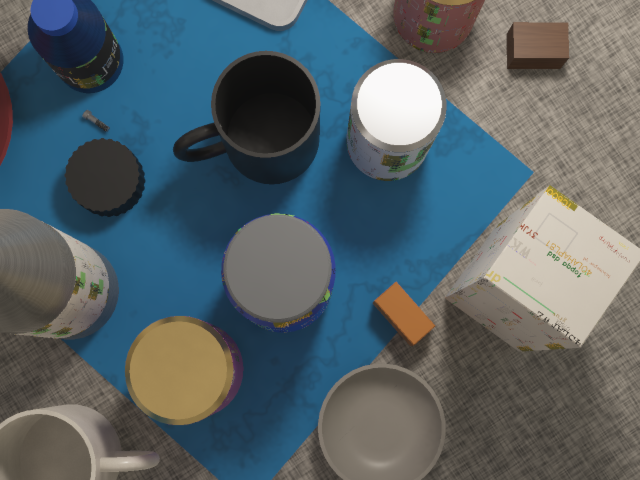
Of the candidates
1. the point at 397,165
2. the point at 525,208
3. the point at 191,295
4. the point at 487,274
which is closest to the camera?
the point at 487,274

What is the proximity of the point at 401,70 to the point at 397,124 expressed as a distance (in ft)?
0.12

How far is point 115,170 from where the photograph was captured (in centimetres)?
81.1

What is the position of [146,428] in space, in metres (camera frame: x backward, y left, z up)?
(-0.818, 0.135, -0.147)

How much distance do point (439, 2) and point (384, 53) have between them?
0.397ft

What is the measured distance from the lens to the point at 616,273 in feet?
2.10

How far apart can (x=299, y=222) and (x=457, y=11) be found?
0.638 feet

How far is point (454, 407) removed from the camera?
32.34 inches

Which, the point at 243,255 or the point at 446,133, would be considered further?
the point at 446,133

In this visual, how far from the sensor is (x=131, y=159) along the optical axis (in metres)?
0.81

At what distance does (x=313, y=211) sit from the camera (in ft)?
2.75

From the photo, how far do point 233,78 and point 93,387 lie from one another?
26.5 cm

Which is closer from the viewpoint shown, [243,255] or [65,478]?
[243,255]

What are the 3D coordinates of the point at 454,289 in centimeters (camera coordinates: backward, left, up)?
(-79.4, -10.2, -3.7)

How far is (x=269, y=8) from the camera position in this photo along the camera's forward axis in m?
0.85

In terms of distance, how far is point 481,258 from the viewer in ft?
2.47

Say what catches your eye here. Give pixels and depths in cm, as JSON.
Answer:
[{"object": "block", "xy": [537, 45], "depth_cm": 82.5}, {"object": "mug", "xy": [64, 447], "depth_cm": 81.2}]

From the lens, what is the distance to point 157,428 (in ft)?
2.69
